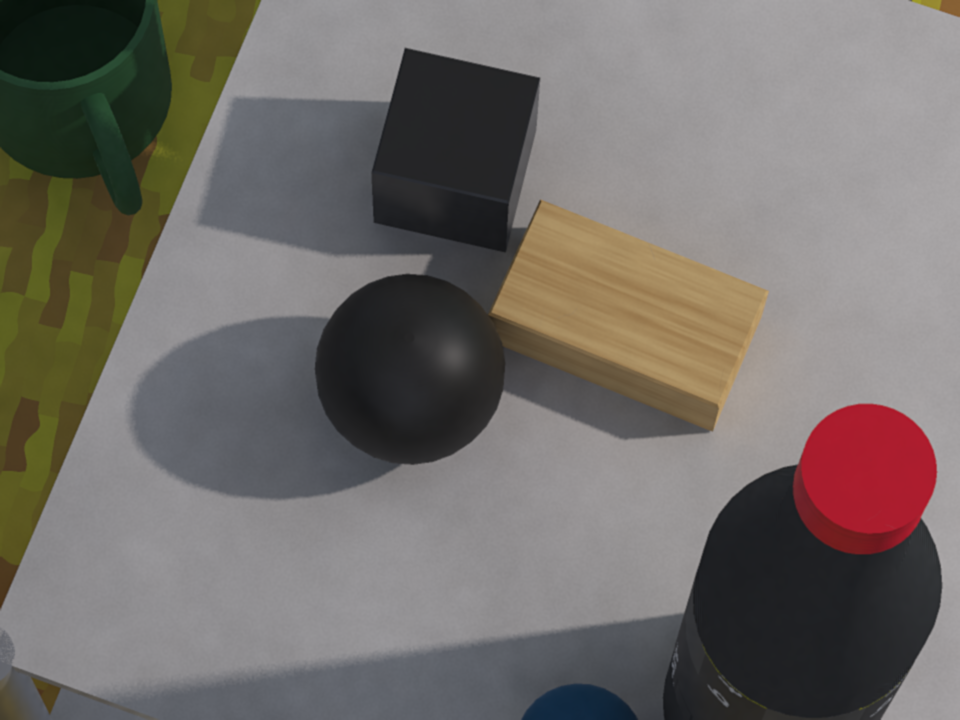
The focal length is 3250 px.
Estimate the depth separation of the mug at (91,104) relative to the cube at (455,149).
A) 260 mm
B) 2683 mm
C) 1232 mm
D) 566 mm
A
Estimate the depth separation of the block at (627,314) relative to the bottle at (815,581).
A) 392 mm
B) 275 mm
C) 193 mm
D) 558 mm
C
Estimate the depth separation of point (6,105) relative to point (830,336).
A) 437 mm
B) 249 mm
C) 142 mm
B
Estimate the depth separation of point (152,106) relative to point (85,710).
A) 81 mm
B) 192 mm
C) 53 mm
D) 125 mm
B
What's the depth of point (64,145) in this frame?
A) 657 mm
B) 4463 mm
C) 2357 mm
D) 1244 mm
D
